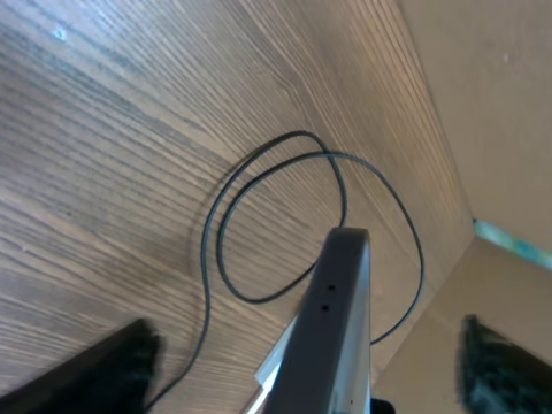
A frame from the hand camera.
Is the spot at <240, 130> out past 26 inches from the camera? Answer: no
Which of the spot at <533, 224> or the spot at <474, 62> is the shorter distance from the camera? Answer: Checking the spot at <533, 224> against the spot at <474, 62>, the one with less depth is the spot at <474, 62>.
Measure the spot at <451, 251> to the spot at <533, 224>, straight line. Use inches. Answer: The direct distance between the spot at <451, 251> and the spot at <533, 224> works out to 7.2 inches.
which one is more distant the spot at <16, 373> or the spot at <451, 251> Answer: From the camera's viewpoint, the farther of the spot at <16, 373> and the spot at <451, 251> is the spot at <451, 251>.
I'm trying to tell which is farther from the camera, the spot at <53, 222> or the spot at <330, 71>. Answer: In terms of distance to the camera, between the spot at <53, 222> and the spot at <330, 71> the larger belongs to the spot at <330, 71>.
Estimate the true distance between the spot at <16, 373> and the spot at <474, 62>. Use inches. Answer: The distance of the spot at <16, 373> from the spot at <474, 62> is about 21.2 inches.
